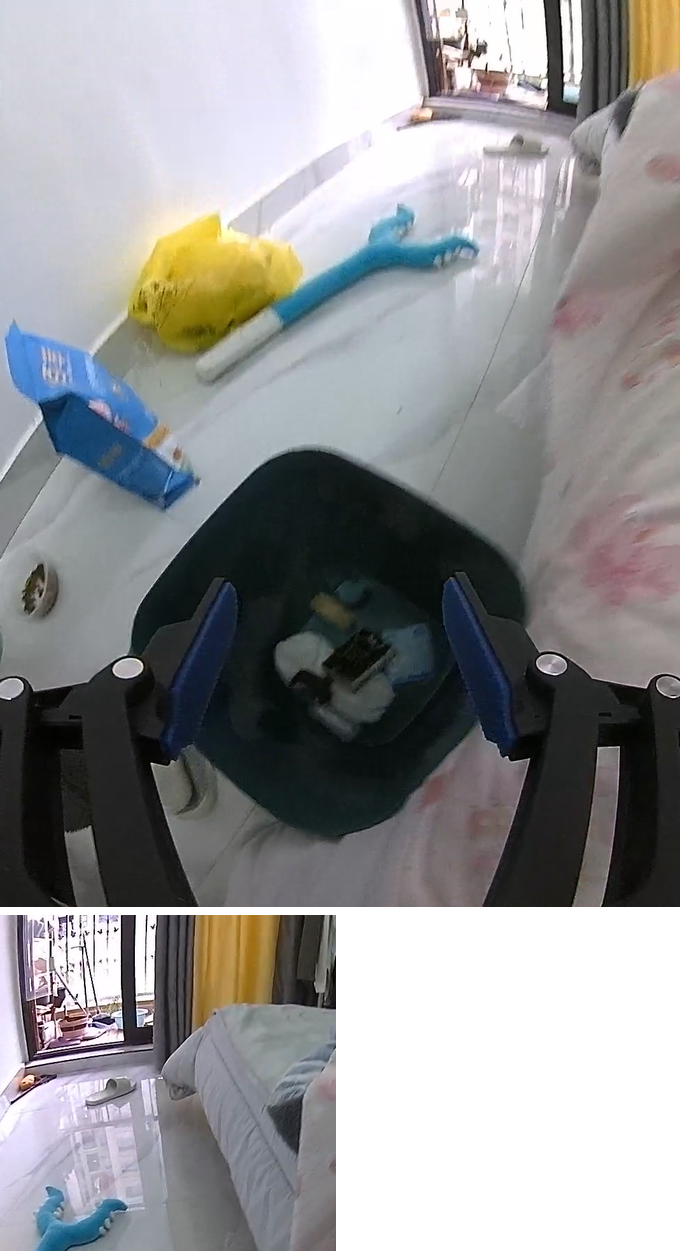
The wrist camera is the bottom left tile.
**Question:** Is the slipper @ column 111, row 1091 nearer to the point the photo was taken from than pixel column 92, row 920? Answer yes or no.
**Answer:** yes

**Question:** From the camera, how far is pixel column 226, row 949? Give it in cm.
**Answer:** 178.5 centimetres or so.

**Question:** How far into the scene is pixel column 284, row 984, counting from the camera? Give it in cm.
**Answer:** The camera is 186.7 centimetres from pixel column 284, row 984.

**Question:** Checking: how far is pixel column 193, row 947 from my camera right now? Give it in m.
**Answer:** 1.756 metres from the camera.

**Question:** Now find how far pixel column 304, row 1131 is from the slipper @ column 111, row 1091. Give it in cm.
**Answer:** They're about 142.9 centimetres apart.

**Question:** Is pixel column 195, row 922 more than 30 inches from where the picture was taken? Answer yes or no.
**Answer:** yes

